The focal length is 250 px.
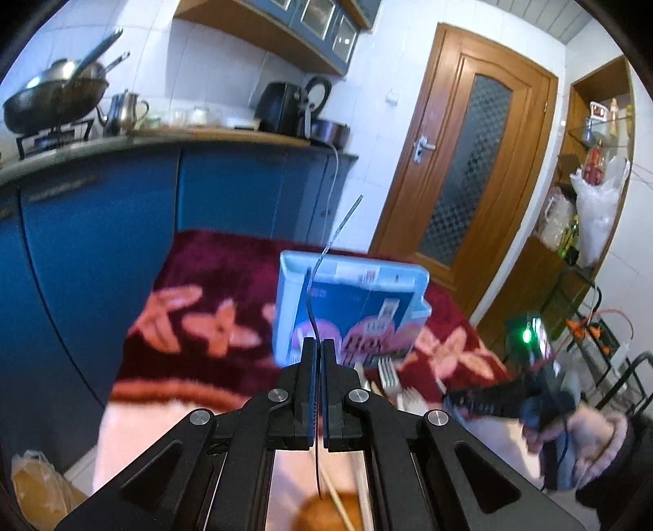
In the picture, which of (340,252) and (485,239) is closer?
(340,252)

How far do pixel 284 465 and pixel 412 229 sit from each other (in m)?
1.531

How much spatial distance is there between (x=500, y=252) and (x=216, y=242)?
1.590 m

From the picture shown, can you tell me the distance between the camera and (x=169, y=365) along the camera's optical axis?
0.741ft

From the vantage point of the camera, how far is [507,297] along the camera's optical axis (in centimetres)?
121.1

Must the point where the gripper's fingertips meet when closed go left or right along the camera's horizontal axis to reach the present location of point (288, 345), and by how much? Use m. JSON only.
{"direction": "left", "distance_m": 0.035}

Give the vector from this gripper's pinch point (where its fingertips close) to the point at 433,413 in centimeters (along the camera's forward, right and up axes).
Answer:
(-6.5, 3.5, -0.7)

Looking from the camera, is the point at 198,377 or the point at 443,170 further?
the point at 443,170

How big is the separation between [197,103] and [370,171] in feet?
3.578

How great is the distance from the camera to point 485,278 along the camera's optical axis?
55.33 inches

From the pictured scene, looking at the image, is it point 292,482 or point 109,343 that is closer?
point 292,482

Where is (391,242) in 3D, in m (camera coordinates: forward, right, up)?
(1.584, 0.459, 0.239)

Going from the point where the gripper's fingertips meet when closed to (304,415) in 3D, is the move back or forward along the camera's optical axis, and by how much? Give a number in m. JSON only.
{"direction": "back", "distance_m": 0.059}

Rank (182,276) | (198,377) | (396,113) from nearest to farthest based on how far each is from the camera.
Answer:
(198,377)
(182,276)
(396,113)

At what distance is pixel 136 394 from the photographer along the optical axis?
18.2 centimetres

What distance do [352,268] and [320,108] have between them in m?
1.516

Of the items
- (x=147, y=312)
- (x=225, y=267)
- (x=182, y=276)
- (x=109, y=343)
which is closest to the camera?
(x=147, y=312)

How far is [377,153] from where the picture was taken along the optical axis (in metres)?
1.415

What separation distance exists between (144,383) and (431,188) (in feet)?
5.159

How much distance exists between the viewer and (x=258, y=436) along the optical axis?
5.8 cm

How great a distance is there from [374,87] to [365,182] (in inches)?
25.82

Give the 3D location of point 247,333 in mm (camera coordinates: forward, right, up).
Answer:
(309, -94, -70)

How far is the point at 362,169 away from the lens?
1495mm

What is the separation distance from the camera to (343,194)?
1.612 meters

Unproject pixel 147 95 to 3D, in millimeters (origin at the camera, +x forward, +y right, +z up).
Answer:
(589, -663, 701)

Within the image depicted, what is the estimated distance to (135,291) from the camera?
0.490 m

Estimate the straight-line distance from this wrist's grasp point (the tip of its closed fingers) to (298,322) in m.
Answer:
0.122
